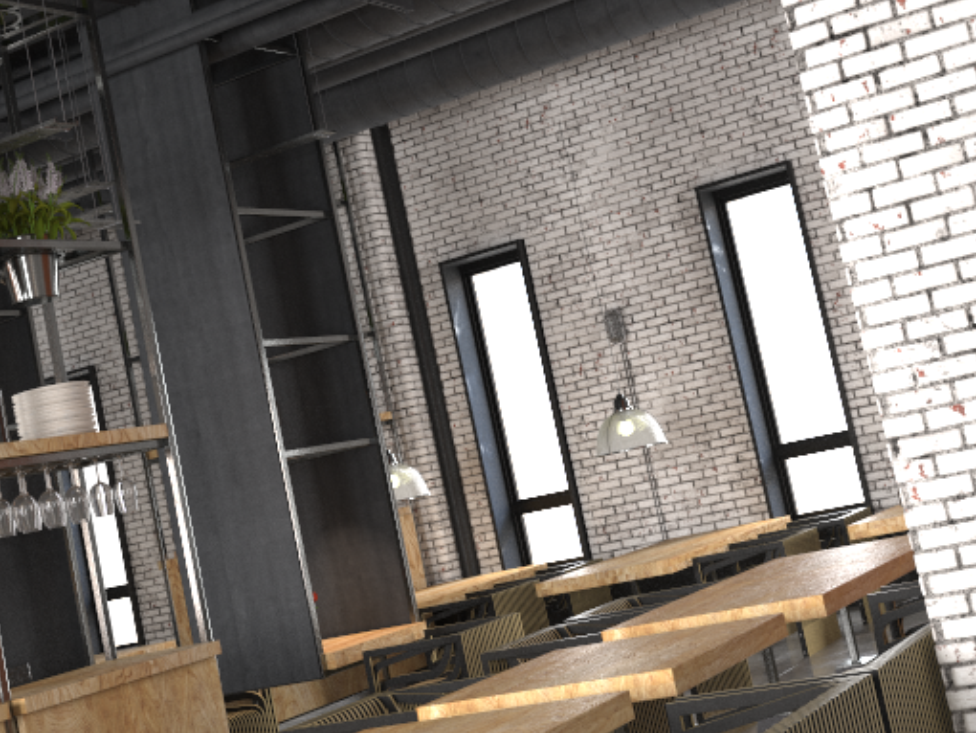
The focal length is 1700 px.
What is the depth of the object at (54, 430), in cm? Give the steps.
Opposite edges: (18, 431), (97, 431)
True span: about 35.2 cm
Apparent span = 97 - 18 = 79 px
Depth = focal length * true span / apparent span = 1700 * 35.2 / 79 = 757.5 cm
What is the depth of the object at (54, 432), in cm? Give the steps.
Opposite edges: (18, 432), (97, 432)
True span: about 35.2 cm
Apparent span = 97 - 18 = 79 px
Depth = focal length * true span / apparent span = 1700 * 35.2 / 79 = 757.5 cm
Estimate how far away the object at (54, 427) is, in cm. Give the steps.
Opposite edges: (18, 429), (99, 429)
True span: about 36.1 cm
Apparent span = 99 - 18 = 81 px
Depth = focal length * true span / apparent span = 1700 * 36.1 / 81 = 757.7 cm
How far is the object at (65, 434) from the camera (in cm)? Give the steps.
Opposite edges: (41, 437), (98, 429)
True span: about 25.4 cm
Apparent span = sqrt((98 - 41)^2 + (437 - 429)^2) = 58 px
Depth = focal length * true span / apparent span = 1700 * 25.4 / 58 = 744.5 cm
